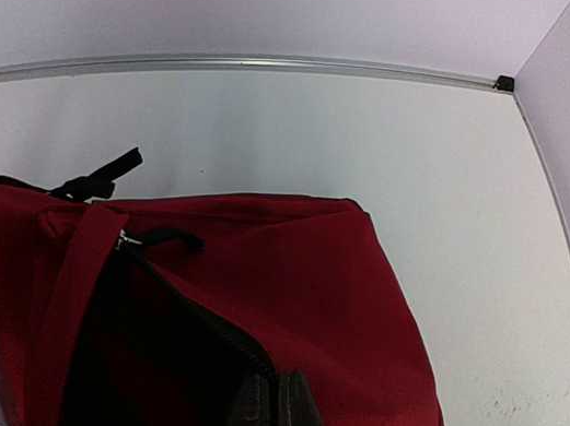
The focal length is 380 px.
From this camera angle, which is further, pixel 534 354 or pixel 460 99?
pixel 460 99

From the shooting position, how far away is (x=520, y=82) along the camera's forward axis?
50.8cm

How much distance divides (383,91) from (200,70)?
0.771 ft

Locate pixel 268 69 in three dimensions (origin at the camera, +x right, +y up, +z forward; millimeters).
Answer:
(-21, 184, 459)

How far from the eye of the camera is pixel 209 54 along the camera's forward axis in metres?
0.466

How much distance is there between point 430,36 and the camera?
45.2 cm

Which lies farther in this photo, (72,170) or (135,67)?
(135,67)

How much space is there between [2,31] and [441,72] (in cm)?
64.5

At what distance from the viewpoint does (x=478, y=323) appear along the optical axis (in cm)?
33.9

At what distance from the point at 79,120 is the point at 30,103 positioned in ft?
0.301

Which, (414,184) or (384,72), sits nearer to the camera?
(414,184)

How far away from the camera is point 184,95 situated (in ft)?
1.377

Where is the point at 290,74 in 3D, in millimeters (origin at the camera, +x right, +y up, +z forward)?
(7, 173, 451)

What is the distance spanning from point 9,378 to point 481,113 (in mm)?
567

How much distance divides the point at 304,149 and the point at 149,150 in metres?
0.168

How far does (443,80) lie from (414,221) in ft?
0.859

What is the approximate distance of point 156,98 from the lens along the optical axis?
1.359ft

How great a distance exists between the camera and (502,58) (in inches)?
19.03

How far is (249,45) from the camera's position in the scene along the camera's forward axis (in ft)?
1.513

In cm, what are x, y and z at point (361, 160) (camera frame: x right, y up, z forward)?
(8.4, 5.8, 40.6)

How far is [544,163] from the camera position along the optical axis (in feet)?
1.453
